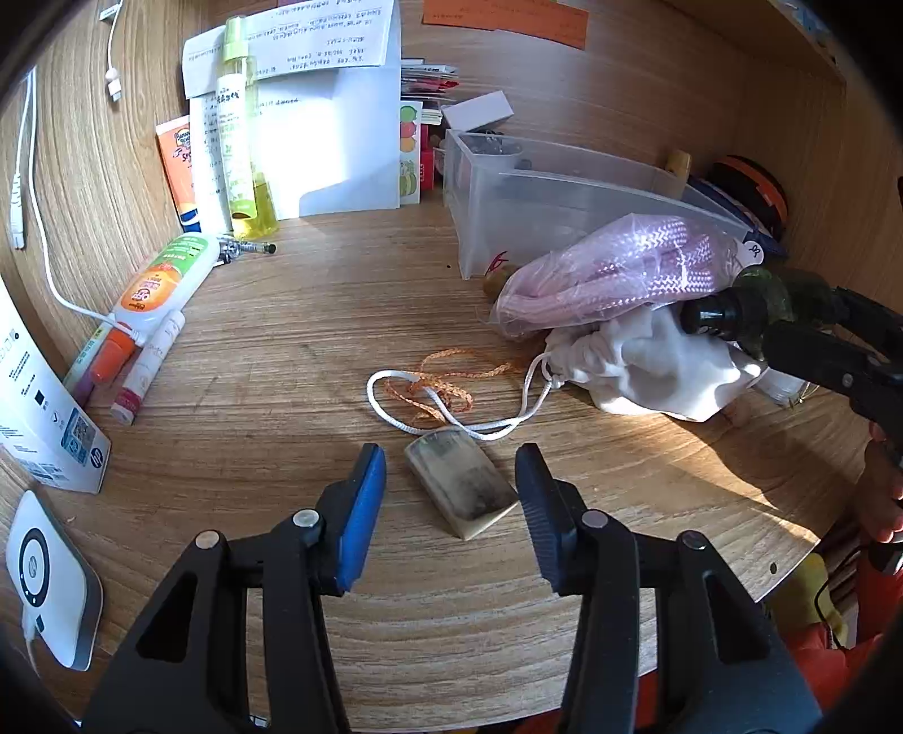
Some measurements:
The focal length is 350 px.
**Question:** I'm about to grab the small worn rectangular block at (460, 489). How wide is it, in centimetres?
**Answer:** 2.5 centimetres

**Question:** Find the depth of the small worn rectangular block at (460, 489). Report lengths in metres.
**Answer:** 0.113 metres

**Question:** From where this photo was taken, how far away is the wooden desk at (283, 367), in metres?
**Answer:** 0.162 metres

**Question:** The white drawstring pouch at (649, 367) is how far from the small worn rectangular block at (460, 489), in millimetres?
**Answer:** 79 millimetres

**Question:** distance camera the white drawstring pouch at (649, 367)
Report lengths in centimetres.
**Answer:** 11.1 centimetres

